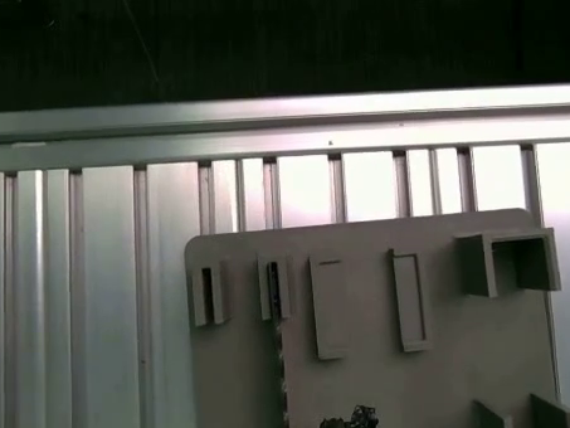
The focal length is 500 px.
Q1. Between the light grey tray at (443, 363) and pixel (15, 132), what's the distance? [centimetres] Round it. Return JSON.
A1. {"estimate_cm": 29}

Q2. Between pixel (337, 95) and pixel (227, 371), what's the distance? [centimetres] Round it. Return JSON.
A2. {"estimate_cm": 18}

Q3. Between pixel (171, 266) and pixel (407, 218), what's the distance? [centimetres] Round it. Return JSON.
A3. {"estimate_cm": 14}

